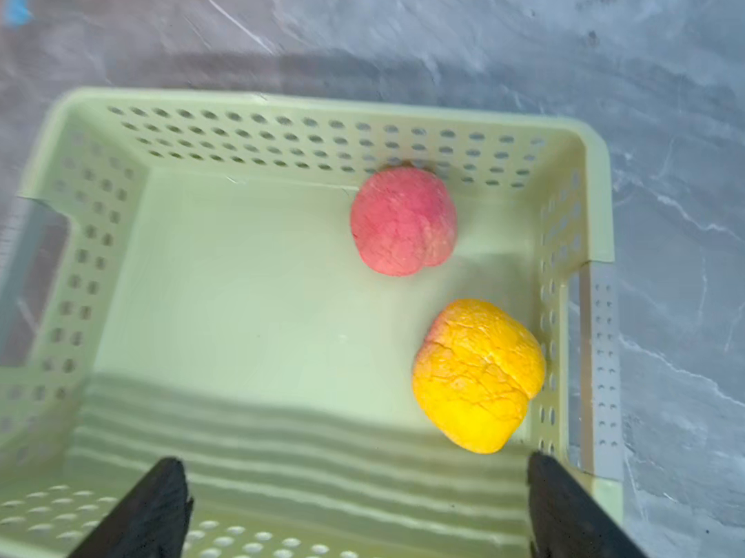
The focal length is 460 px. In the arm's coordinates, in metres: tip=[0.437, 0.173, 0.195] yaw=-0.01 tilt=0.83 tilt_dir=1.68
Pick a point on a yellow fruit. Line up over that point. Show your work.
Yellow fruit: pixel (477, 373)
Going straight down, the gripper lands at: (399, 436)
Error right in the image ≈ 0.041 m
Error up in the image ≈ 0.027 m
Image right, in the arm's axes = (cos(yaw), sin(yaw)) = (cos(-0.01), sin(-0.01)) = (1.000, -0.010)
Image up, in the arm's axes = (-sin(yaw), cos(yaw)) = (0.010, 1.000)
Move = error right * image right + error up * image up = 0.041 * (1.000, -0.010) + 0.027 * (0.010, 1.000) = (0.041, 0.027) m
New position = tip + move = (0.437, 0.173) + (0.041, 0.027) = (0.478, 0.200) m
Distance to move = sqrt(0.041^2 + 0.027^2) = 0.049 m
Already lined up (within 0.02 m)? 0.049 >= 0.02, so no
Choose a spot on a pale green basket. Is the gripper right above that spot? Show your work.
Pale green basket: pixel (225, 344)
Going straight down, the gripper lands at: (399, 436)
Error right in the image ≈ -0.105 m
Error up in the image ≈ 0.048 m
Image right, in the arm's axes = (cos(yaw), sin(yaw)) = (cos(-0.01), sin(-0.01)) = (1.000, -0.010)
Image up, in the arm's axes = (-sin(yaw), cos(yaw)) = (0.010, 1.000)
Move = error right * image right + error up * image up = -0.105 * (1.000, -0.010) + 0.048 * (0.010, 1.000) = (-0.105, 0.049) m
New position = tip + move = (0.437, 0.173) + (-0.105, 0.049) = (0.332, 0.222) m
Distance to move = sqrt((-0.105)^2 + 0.049^2) = 0.116 m
Lined up (within 0.02 m)? 0.116 >= 0.02, so no
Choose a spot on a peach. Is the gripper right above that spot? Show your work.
Peach: pixel (404, 213)
Going straight down, the gripper lands at: (399, 436)
Error right in the image ≈ 0.008 m
Error up in the image ≈ 0.103 m
Image right, in the arm's axes = (cos(yaw), sin(yaw)) = (cos(-0.01), sin(-0.01)) = (1.000, -0.010)
Image up, in the arm's axes = (-sin(yaw), cos(yaw)) = (0.010, 1.000)
Move = error right * image right + error up * image up = 0.008 * (1.000, -0.010) + 0.103 * (0.010, 1.000) = (0.009, 0.103) m
New position = tip + move = (0.437, 0.173) + (0.009, 0.103) = (0.446, 0.276) m
Distance to move = sqrt(0.009^2 + 0.103^2) = 0.103 m
Lined up (within 0.02 m)? 0.103 >= 0.02, so no
